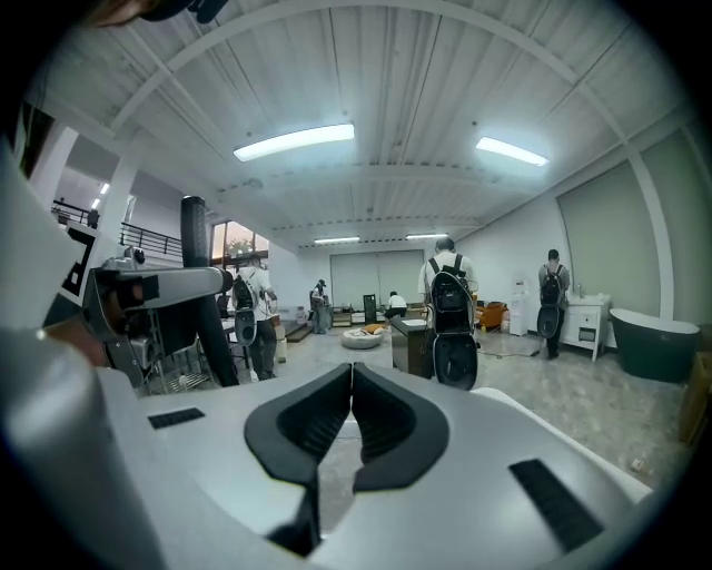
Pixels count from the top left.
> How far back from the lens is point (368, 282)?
around 6.05 meters
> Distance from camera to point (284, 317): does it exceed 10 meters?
no
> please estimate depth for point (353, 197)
around 2.99 meters
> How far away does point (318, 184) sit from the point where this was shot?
around 2.18 meters
